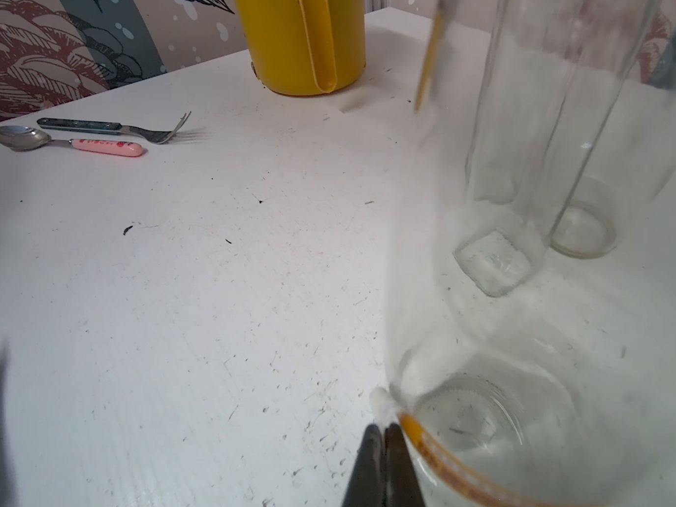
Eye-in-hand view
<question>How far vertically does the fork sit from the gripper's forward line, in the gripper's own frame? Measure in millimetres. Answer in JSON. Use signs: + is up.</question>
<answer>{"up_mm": 27}</answer>
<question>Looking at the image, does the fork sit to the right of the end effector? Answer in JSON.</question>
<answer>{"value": false}</answer>
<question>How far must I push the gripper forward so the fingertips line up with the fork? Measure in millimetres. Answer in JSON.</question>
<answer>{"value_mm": 330}</answer>
